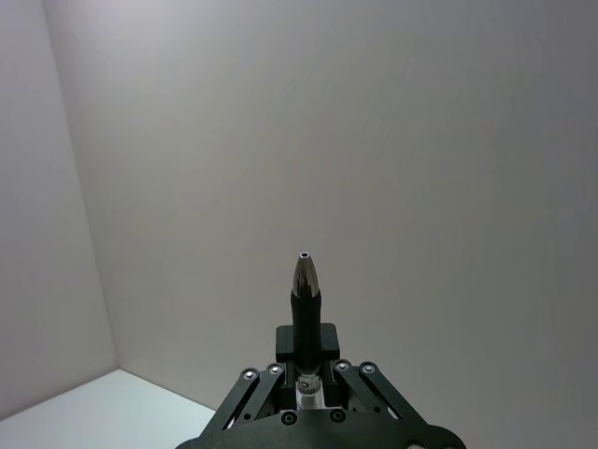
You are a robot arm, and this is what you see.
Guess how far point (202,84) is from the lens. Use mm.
486 millimeters.
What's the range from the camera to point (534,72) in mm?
254 millimeters.
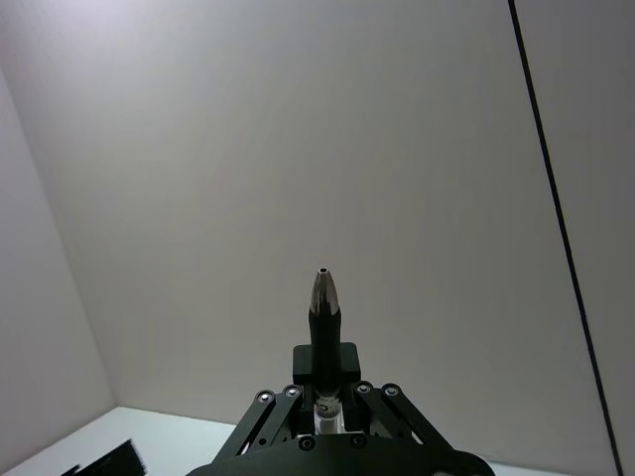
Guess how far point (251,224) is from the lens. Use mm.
548 millimeters.
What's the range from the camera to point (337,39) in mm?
415 millimeters.
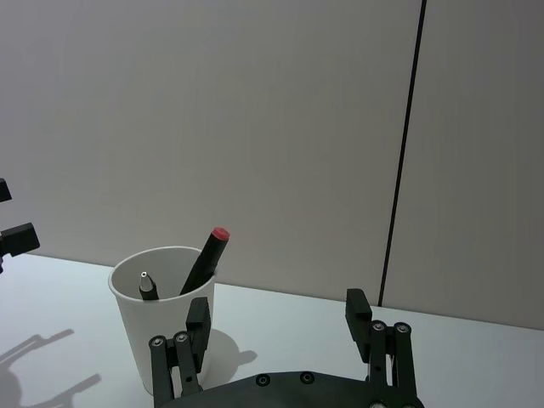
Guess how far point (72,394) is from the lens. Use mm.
295 millimeters.
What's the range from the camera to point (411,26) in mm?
312 millimeters.
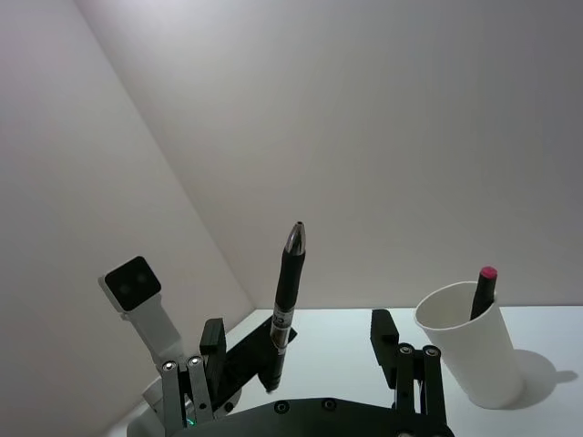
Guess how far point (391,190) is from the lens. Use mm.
557 millimeters.
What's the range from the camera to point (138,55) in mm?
816 millimeters.
